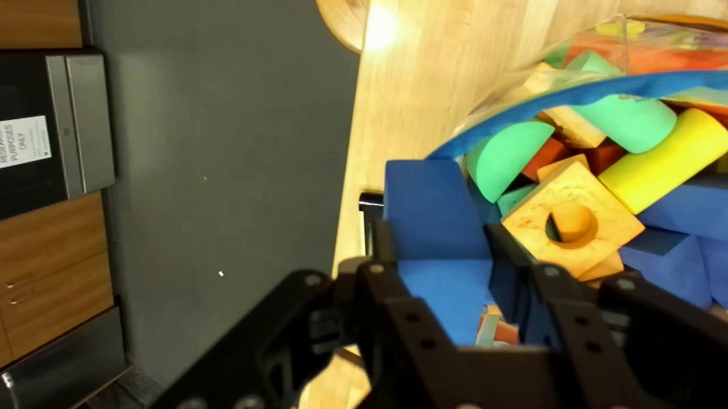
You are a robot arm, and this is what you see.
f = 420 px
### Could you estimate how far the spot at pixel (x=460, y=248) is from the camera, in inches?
6.0 inches

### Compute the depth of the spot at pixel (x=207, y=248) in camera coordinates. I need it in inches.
93.2 inches

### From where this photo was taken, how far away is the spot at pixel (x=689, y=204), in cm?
26.7 centimeters

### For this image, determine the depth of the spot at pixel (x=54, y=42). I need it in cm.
206.1 centimeters

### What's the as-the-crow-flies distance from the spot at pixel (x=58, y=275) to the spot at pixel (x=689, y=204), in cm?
297.5 centimeters

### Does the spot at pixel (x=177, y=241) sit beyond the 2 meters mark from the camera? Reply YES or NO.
YES

